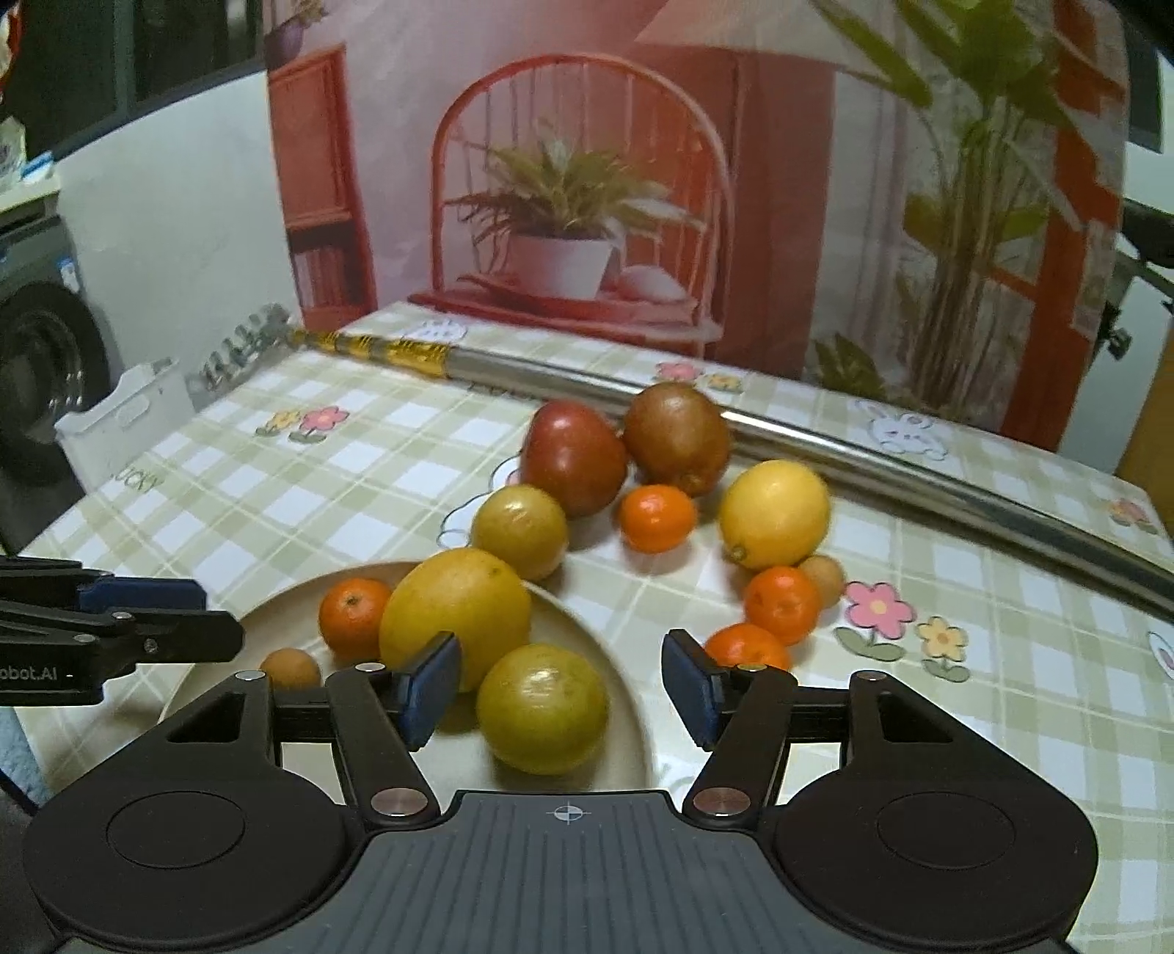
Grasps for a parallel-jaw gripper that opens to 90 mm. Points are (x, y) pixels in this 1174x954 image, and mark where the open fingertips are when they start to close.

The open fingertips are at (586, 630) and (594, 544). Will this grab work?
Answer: No

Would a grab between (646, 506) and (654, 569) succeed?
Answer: Yes

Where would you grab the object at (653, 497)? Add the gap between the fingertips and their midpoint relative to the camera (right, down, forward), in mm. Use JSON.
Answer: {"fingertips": [[598, 545], [709, 525]], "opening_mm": 62, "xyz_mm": [49, 12, 284]}

